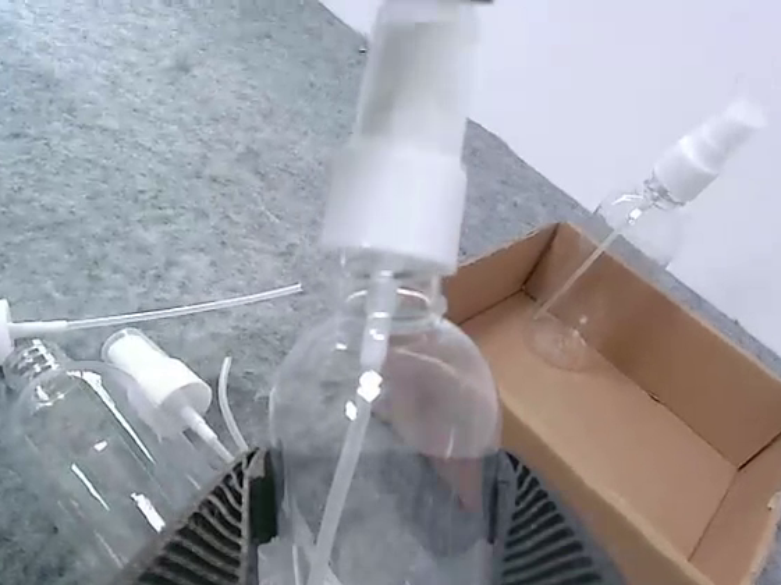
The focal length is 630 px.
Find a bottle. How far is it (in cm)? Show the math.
Pixel: (645, 215)
Edges: (603, 201), (677, 251)
Span in the image = sqrt((677 - 603)^2 + (251 - 201)^2) = 89 px
Actual span: about 4.2 cm
Depth = focal length * actual span / span in the image = 630 * 4.2 / 89 = 29.7 cm
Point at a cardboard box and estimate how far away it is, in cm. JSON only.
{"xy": [675, 442], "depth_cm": 31.9}
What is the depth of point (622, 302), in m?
0.320
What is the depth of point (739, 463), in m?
0.319
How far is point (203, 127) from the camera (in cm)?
36.8
